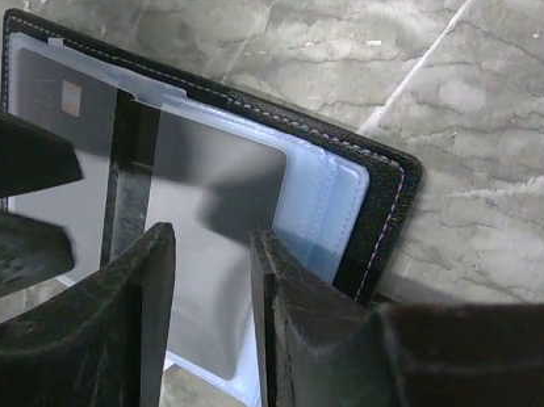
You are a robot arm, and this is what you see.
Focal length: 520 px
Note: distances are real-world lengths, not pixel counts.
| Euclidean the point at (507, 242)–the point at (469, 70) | 4.2 cm |
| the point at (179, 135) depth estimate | 15.2 cm |
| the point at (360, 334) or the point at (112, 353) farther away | the point at (112, 353) |
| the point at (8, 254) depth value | 12.8 cm |
